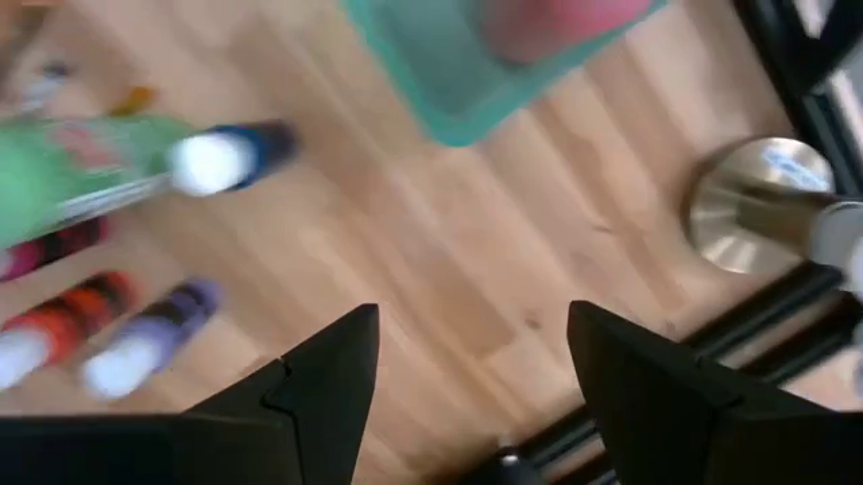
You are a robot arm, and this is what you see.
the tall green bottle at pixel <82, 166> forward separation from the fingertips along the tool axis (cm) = 9.6
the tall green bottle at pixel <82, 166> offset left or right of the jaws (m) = 0.170 left
